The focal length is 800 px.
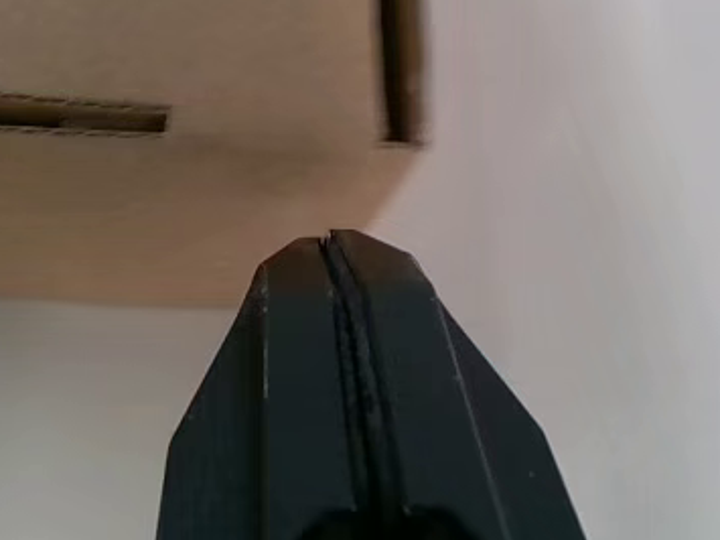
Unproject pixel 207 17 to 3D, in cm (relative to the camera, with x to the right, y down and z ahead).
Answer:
(-2.0, -3.4, 10.4)

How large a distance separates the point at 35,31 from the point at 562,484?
0.08 metres

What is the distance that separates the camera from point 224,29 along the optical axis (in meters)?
0.10

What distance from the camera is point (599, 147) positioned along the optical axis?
181mm

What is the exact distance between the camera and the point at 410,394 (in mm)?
64

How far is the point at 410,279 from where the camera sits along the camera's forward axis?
77 millimetres

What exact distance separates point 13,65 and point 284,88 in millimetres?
34

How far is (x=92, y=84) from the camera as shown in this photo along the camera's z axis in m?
0.10

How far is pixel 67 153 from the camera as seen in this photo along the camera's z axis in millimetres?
95

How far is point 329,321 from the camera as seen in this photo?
0.232ft

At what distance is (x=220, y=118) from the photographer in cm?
9.7

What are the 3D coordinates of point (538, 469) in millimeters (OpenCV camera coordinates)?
(13, 15, 64)

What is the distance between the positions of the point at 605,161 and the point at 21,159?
0.13m

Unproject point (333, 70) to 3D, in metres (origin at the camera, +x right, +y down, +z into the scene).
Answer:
(-0.003, -0.026, 0.104)

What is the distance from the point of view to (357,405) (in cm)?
6.4
